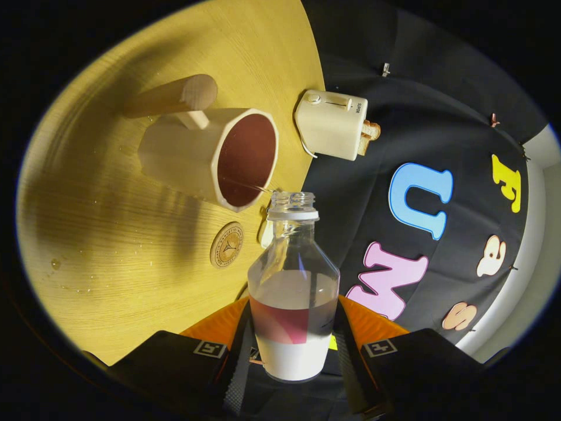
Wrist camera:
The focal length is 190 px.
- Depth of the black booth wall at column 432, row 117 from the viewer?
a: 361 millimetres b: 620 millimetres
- b: 620 millimetres
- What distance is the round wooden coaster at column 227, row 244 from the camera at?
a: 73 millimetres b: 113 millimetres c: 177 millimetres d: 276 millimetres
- d: 276 millimetres
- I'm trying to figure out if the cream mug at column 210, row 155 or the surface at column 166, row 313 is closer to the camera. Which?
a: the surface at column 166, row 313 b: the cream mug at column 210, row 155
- b: the cream mug at column 210, row 155
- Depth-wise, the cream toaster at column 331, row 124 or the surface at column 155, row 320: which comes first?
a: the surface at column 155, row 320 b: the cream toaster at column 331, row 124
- a: the surface at column 155, row 320
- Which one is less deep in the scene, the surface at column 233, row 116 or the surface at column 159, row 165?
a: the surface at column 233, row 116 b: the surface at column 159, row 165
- a: the surface at column 233, row 116
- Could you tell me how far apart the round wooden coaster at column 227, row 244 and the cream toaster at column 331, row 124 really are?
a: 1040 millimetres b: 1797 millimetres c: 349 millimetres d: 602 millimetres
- c: 349 millimetres
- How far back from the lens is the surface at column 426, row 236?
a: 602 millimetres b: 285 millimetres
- a: 602 millimetres
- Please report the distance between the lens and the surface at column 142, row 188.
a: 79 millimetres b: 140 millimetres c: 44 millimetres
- b: 140 millimetres
